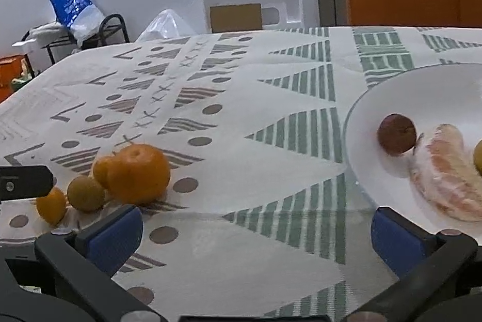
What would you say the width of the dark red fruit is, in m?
0.026 metres
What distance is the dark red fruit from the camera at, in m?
0.238 metres
